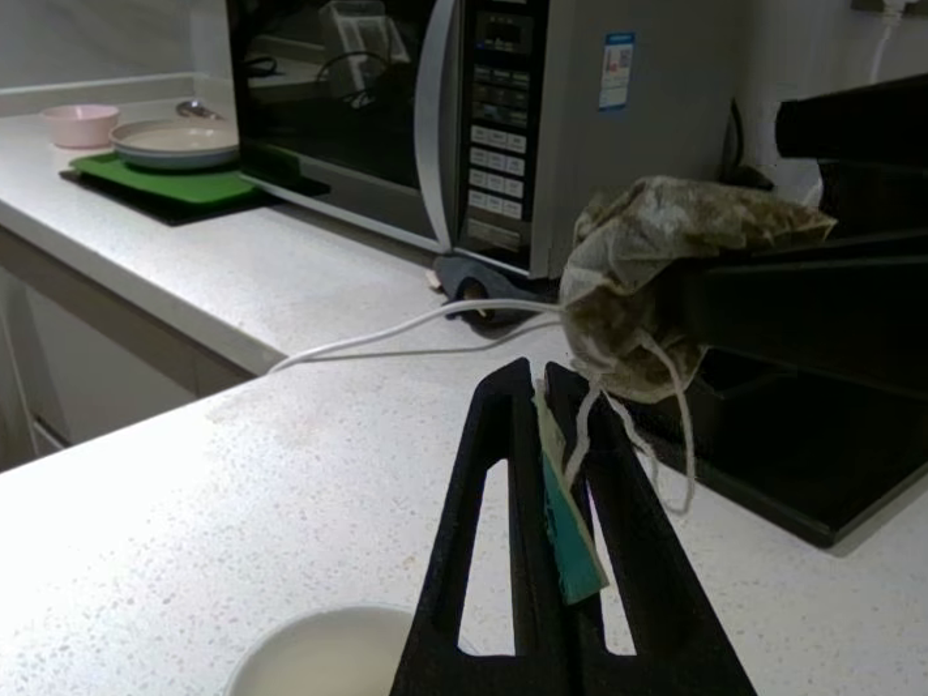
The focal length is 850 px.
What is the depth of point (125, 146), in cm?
111.0
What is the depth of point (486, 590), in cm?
47.7
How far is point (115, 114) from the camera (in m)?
1.30
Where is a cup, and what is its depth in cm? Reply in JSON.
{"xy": [309, 684], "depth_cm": 32.9}
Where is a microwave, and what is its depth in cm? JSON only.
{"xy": [471, 90], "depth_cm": 76.3}
